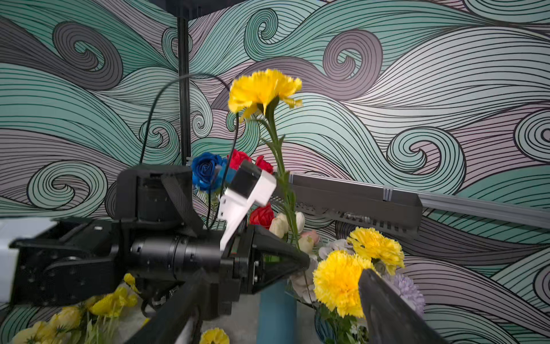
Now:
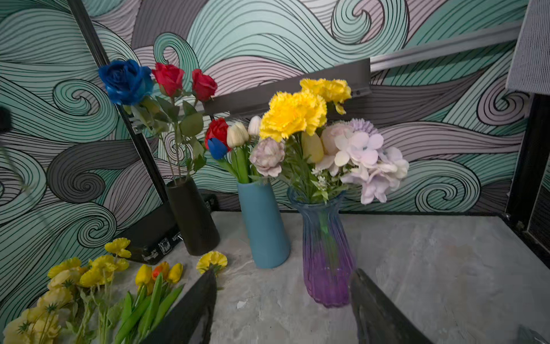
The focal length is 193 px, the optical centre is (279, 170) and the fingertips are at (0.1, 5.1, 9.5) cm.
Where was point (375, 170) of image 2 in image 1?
out of view
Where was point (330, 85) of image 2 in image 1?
[386, 254]
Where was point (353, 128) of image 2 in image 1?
[398, 289]
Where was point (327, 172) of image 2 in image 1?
[364, 332]
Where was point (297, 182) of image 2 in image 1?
[329, 320]
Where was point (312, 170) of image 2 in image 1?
[352, 328]
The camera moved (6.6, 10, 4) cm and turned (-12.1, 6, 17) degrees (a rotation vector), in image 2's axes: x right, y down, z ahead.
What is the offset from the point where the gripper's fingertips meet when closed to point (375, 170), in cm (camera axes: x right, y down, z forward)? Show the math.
Match in image 1: out of view, so can't triangulate
Depth by eye ≈ 22.0 cm
Right of the camera ≈ 10.8 cm
Down from the camera ≈ 0.1 cm
Offset = (right, down, depth) − fingertips = (10.8, 0.1, 22.0) − (0.1, 5.1, 9.5) = (10.7, -5.0, 12.5) cm
Between the fingers? no
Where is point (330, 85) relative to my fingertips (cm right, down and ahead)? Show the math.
Match in image 1: (386, 254)
Lens distortion: small, but non-square pixels can throw off triangulation
Depth by eye ≈ 24.3 cm
Right of the camera ≈ 6.3 cm
Down from the camera ≈ -9.9 cm
Offset = (right, down, depth) − fingertips = (6.3, -9.9, 24.3) − (0.1, 5.1, 9.5) = (6.2, -15.0, 14.8) cm
Between the fingers? no
